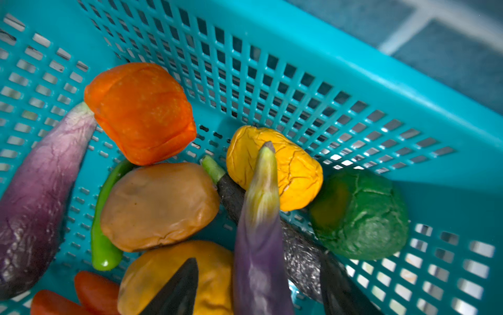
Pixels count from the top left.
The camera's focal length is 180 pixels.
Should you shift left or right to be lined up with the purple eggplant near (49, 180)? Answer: left
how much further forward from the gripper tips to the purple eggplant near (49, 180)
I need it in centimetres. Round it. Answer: 6
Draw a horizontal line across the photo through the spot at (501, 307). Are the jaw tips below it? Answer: no
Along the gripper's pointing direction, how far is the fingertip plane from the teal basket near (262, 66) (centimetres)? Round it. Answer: 5
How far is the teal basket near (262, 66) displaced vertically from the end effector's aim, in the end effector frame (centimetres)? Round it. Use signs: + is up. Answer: +9
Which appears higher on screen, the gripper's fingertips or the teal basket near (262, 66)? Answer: the teal basket near (262, 66)
